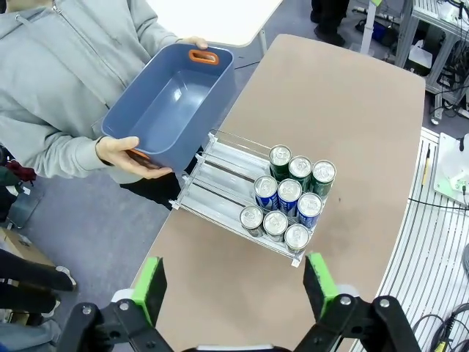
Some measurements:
**Let me know whether the blue-and-white can near (266, 183) exceeds 60 millimeters in width. Answer yes or no.**
no

**How far away from the viewer does the blue bin sit?**
597 millimeters

**Estimate the real-world distance between the blue bin near (171, 105) and the blue-and-white can near (266, 183).**
286 millimeters

